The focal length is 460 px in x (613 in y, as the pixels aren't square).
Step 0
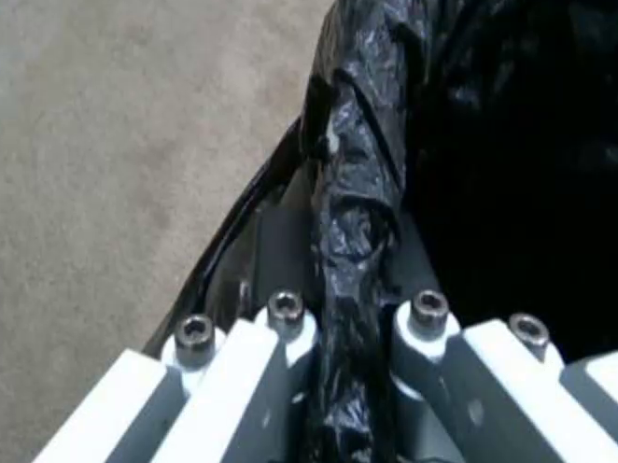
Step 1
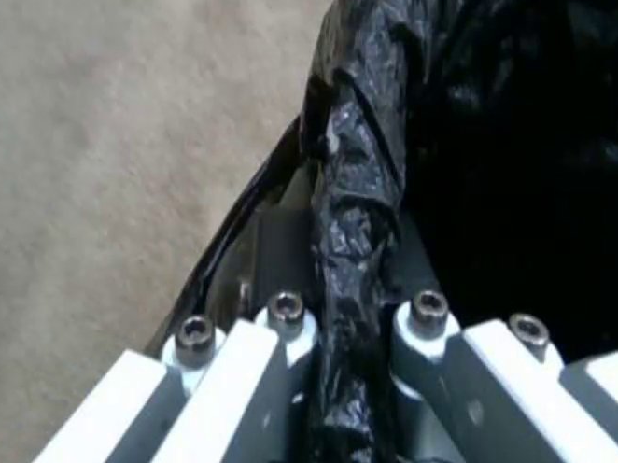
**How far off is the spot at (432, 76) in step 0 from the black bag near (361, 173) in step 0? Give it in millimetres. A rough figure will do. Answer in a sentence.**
That's roughly 65mm.

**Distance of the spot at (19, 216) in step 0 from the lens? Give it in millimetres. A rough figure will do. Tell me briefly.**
433mm from the camera.

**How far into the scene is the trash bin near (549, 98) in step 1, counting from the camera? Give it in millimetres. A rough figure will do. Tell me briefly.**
186mm from the camera.

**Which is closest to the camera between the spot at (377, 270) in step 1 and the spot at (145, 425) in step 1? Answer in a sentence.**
The spot at (145, 425) in step 1 is nearer.

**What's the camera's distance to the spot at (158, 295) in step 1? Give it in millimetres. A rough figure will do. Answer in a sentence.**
That's 422mm.

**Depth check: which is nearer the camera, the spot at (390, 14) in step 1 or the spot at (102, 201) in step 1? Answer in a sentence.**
The spot at (390, 14) in step 1 is nearer the lens.

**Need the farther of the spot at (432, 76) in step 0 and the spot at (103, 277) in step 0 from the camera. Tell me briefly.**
The spot at (103, 277) in step 0, I'd say.

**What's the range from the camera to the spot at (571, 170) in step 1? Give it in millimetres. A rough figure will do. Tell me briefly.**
Approximately 202mm.

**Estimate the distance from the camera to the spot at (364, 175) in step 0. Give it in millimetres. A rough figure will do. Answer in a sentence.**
The spot at (364, 175) in step 0 sits about 102mm away.

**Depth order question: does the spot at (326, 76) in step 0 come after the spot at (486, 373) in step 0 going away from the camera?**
yep

